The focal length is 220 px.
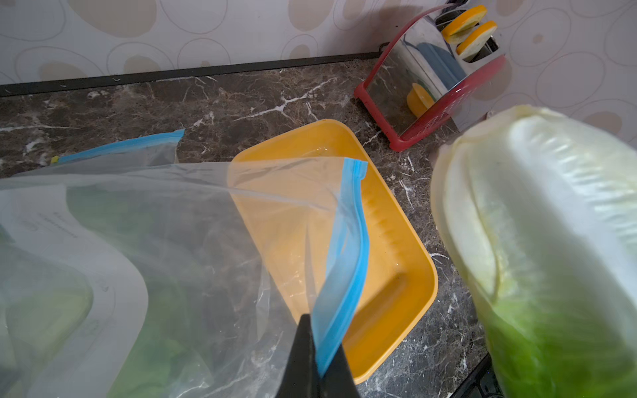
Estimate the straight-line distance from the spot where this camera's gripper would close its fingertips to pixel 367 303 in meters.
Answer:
0.349

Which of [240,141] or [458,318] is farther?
[458,318]

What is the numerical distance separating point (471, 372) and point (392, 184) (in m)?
0.379

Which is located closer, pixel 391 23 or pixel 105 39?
pixel 105 39

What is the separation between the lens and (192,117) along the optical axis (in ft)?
1.337

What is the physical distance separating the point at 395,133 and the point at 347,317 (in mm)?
490

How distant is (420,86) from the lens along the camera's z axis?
0.436 metres

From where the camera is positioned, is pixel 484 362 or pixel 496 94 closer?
pixel 484 362

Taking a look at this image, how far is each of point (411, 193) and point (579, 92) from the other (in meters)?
0.405

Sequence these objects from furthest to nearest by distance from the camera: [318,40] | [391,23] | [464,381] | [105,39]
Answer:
[391,23]
[318,40]
[464,381]
[105,39]

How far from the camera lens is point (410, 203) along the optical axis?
20.11 inches

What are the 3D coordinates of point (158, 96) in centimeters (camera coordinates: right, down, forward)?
(-28.1, -17.0, 39.8)

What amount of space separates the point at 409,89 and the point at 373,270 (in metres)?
0.346

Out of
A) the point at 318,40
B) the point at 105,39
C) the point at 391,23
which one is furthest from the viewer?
the point at 391,23

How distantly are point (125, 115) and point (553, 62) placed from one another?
2.868 ft

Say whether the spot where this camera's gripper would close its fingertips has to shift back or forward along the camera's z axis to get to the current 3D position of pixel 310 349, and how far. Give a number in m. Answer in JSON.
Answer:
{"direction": "back", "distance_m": 0.022}

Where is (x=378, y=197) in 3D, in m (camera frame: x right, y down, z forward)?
(0.121, -0.001, 0.429)

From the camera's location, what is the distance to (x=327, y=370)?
0.213 feet

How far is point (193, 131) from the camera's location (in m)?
0.400

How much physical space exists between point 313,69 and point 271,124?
0.626ft

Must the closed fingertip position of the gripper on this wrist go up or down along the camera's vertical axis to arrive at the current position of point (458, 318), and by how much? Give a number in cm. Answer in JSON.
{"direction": "down", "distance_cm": 18.2}

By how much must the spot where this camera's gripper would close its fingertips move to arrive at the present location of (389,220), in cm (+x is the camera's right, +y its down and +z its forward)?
(14.2, -1.0, 33.4)

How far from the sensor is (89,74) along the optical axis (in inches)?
15.21

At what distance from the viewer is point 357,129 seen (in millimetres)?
526

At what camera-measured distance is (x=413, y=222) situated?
0.497 metres

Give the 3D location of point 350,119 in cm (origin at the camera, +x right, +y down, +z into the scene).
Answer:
(8.3, -17.5, 52.9)

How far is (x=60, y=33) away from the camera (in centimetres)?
32.7
